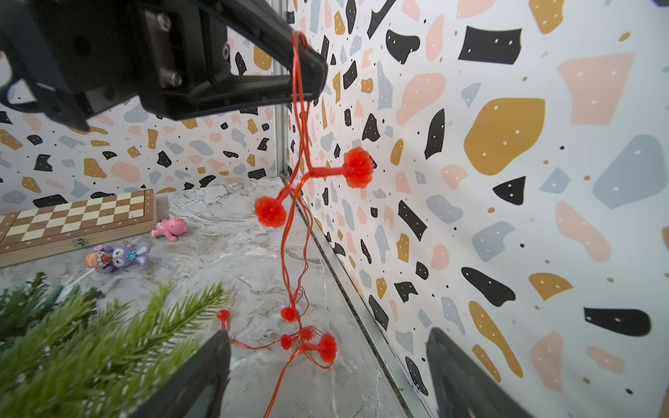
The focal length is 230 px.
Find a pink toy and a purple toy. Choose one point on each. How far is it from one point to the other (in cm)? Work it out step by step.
Pink toy: pixel (170, 229), depth ≈ 49.0 cm
Purple toy: pixel (116, 257), depth ≈ 41.7 cm
Gap across the image ≈ 6.1 cm
Depth gap = 49.0 - 41.7 = 7.3 cm
Straight-line distance = sqrt(gap across the image^2 + depth gap^2) = sqrt(6.1^2 + 7.3^2) = 9.5 cm
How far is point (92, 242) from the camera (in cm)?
45.9
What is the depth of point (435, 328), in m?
0.095
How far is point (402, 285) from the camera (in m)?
0.347
